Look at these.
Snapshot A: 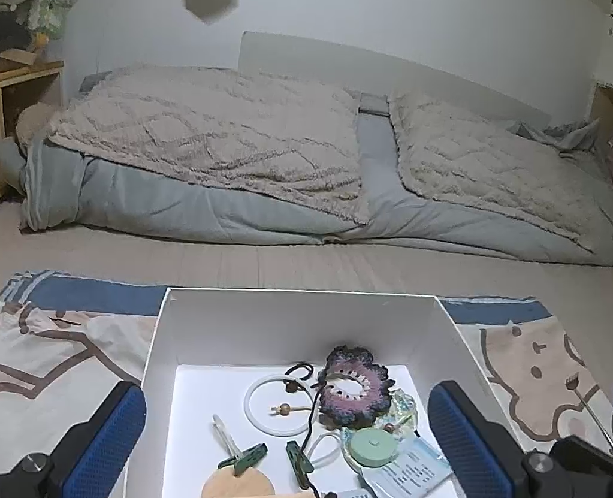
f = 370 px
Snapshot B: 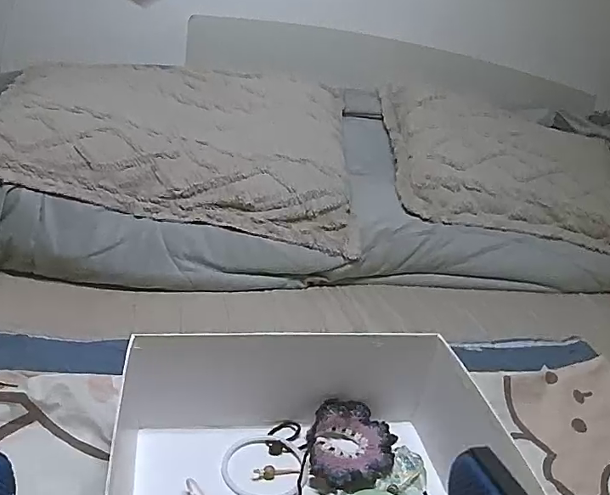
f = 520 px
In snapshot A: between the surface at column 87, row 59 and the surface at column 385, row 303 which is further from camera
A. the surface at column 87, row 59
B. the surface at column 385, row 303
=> A
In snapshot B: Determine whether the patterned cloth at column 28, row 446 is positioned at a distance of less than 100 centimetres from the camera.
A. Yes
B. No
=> A
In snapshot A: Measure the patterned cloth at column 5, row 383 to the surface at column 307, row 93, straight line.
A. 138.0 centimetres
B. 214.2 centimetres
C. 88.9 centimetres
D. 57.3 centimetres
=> C
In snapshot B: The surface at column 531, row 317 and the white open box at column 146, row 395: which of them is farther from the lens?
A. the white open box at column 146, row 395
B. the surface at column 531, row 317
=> B
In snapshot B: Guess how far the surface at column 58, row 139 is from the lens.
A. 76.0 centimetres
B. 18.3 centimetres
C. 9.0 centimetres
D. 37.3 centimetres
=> A
